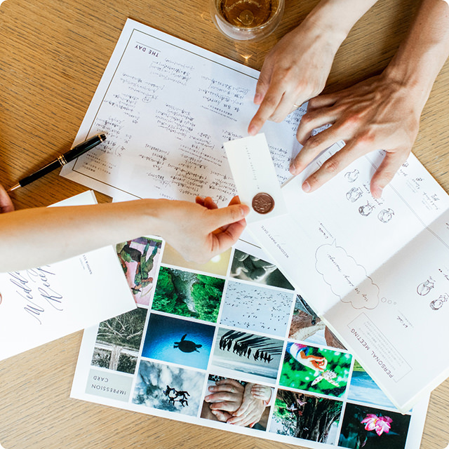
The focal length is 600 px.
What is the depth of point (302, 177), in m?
0.726
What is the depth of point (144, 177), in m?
0.727
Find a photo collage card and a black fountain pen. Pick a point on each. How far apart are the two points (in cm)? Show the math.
Photo collage card: pixel (234, 355), depth ≈ 74.7 cm
Black fountain pen: pixel (62, 160), depth ≈ 71.5 cm
Difference across the image ≈ 31.7 cm
Depth difference = 74.7 − 71.5 = 3.2 cm
Distance = √(difference across the image² + depth difference²) = √(31.7² + 3.2²) = 31.9 cm
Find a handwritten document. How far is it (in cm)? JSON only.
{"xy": [172, 121], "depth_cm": 72.7}
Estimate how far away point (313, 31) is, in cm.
68.4
